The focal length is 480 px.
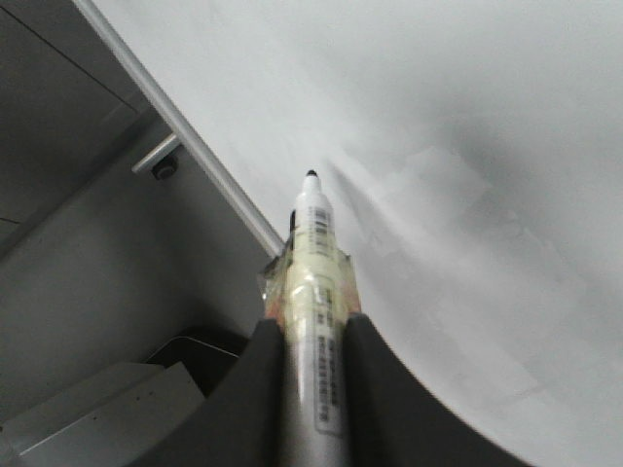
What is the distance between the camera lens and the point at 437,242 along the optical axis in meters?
0.172

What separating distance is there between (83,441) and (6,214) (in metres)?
0.729

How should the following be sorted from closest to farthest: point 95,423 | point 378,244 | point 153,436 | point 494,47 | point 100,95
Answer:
point 494,47 → point 378,244 → point 95,423 → point 153,436 → point 100,95

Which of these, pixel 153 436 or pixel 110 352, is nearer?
pixel 153 436

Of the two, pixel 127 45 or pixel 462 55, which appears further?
pixel 127 45

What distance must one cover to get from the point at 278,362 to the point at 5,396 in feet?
4.742

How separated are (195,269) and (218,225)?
0.406ft

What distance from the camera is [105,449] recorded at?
0.692m

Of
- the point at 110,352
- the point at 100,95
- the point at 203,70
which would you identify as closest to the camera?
the point at 203,70

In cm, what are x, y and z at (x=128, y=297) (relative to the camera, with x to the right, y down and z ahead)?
(-47.0, 18.6, 120.2)

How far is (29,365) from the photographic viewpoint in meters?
1.230

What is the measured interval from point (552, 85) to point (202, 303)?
1115 millimetres

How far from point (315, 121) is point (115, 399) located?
0.734 meters

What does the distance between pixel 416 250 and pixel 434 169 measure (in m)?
0.039

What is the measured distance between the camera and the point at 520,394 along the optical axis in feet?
0.575

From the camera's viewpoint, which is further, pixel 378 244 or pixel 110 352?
pixel 110 352

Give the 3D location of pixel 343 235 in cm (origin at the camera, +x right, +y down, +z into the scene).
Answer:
(1.3, 0.6, 22.3)

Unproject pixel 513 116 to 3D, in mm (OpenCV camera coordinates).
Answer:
(52, -28, 125)

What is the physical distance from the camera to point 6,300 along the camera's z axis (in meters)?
1.283

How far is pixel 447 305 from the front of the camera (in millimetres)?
186

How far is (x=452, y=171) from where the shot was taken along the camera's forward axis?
0.151 meters

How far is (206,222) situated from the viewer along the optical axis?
119.5 cm

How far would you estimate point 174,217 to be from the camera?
1218mm
